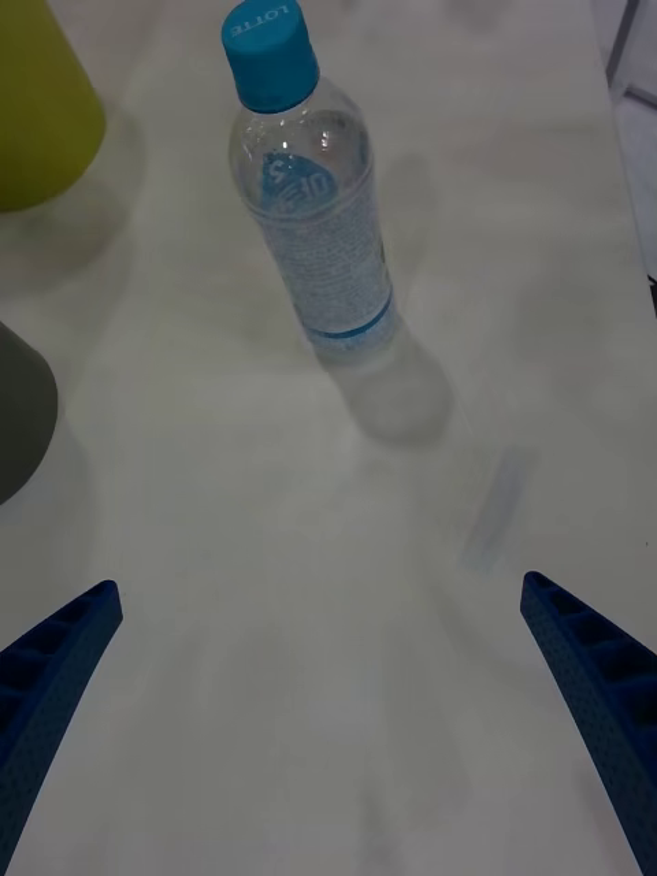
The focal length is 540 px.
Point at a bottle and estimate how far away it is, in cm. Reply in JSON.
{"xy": [315, 221], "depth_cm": 23.9}
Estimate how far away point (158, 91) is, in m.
0.495
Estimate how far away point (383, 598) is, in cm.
32.0
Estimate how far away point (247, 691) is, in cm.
32.0
